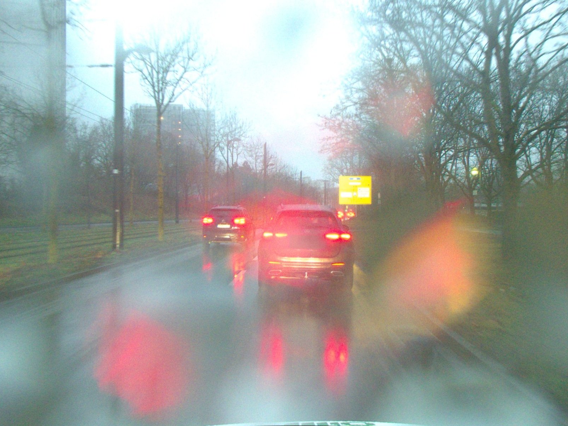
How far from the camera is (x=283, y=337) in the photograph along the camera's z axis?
973cm

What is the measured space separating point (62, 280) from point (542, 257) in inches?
520

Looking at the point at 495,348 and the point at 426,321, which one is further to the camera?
the point at 426,321

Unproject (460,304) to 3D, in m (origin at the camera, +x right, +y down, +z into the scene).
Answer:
(2.70, 1.33, 8.70)

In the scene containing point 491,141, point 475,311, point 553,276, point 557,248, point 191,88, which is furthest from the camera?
point 191,88

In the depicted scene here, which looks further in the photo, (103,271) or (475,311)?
(103,271)

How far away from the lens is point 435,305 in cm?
839

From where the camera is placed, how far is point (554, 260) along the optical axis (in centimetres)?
1566

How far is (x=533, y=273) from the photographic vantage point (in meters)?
12.8

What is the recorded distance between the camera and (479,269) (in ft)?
44.3

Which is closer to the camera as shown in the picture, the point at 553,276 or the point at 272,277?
the point at 272,277

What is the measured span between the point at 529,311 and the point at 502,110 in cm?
968

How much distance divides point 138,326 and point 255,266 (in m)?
2.97

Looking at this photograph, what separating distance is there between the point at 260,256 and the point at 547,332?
196 inches

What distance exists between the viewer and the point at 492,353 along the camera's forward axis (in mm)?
5777

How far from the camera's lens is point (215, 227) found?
22056mm

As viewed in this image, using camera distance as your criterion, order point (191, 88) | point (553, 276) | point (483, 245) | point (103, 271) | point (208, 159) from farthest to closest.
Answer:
point (208, 159), point (191, 88), point (483, 245), point (103, 271), point (553, 276)

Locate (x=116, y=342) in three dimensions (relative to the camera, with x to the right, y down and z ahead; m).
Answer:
(-1.95, 1.44, 6.75)

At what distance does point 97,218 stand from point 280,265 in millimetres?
59885

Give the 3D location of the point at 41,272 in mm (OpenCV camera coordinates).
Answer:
(-5048, 1169, 12078)

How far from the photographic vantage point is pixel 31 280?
1072 cm

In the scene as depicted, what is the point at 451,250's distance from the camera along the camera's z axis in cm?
2004

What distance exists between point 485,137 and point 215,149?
18478mm
